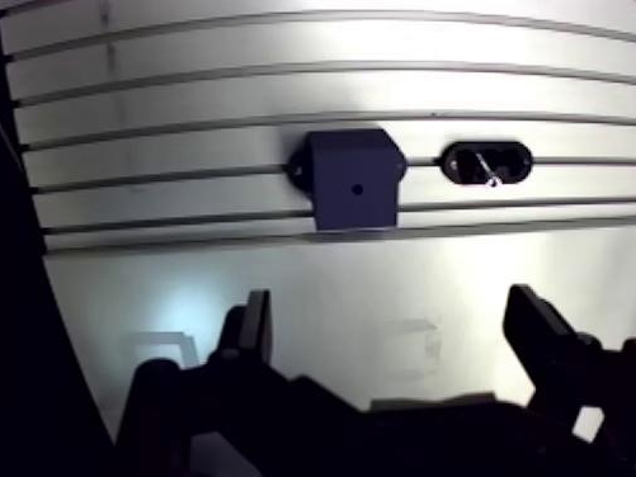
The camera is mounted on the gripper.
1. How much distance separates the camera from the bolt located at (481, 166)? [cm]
About 46.2 cm
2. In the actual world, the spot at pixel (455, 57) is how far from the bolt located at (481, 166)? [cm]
About 11.1 cm
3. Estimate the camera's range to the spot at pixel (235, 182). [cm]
About 48.4 cm
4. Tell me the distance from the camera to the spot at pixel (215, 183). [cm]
About 48.3 cm
